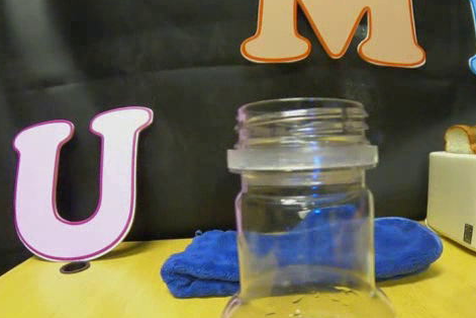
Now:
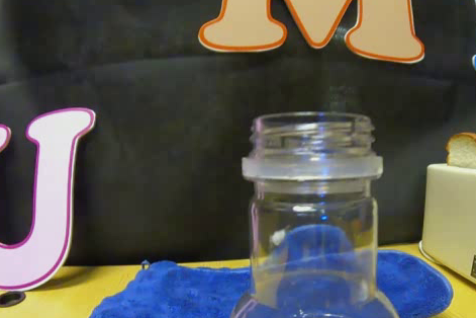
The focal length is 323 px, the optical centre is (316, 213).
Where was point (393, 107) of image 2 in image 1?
[400, 106]
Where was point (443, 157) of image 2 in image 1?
[442, 146]
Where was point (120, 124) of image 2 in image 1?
[175, 120]
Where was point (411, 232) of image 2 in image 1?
[420, 209]
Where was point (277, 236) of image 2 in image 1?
moved
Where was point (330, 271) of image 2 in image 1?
moved
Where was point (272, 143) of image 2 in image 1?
moved
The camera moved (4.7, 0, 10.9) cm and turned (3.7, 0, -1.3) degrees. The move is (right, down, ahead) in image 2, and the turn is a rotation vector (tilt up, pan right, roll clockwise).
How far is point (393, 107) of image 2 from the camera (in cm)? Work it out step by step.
In image 1: (400, 106)
Lens distortion: too large to triangulate
Depth: about 49.9 cm
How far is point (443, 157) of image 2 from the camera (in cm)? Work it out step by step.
In image 1: (442, 146)
Lens distortion: too large to triangulate
Depth: about 53.9 cm
